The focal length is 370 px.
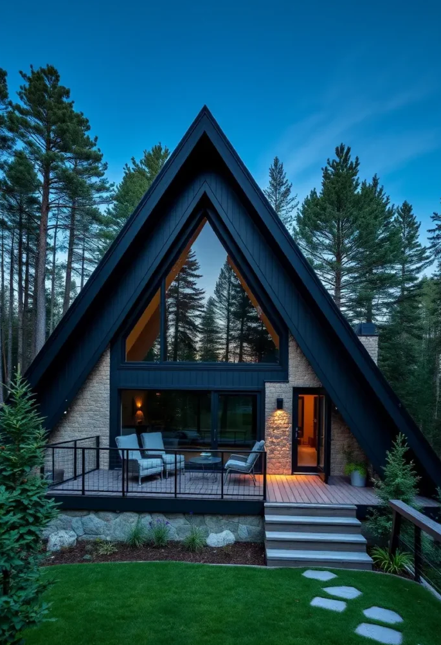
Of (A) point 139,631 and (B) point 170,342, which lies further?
(B) point 170,342

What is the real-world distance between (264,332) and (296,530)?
4.33 metres

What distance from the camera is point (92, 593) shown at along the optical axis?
198 inches

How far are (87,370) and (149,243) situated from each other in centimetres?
340

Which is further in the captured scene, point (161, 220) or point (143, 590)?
point (161, 220)

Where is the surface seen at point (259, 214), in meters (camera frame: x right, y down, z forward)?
(0.87, -2.43, 8.32)

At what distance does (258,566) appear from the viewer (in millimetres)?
5822

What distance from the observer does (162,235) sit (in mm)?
8989

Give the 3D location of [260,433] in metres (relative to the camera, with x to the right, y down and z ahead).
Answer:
(0.97, 2.70, 9.02)

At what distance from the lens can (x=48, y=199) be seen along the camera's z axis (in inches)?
704

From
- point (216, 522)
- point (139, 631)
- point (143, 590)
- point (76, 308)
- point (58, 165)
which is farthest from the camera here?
point (58, 165)

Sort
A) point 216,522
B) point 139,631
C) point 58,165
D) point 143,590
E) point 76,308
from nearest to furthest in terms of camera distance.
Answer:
1. point 139,631
2. point 143,590
3. point 216,522
4. point 76,308
5. point 58,165

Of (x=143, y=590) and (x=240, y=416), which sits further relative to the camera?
(x=240, y=416)

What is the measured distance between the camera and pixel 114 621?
4.32 metres

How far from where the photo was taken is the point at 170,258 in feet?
30.2

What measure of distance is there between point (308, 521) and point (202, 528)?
6.62 feet

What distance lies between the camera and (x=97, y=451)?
9011mm

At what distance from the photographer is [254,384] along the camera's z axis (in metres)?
9.02

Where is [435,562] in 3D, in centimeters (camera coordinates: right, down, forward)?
(348, 388, 597)

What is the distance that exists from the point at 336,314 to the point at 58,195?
638 inches

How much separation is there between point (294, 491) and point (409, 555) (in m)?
2.31

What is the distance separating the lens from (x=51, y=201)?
18.3m

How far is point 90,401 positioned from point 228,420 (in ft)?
11.4
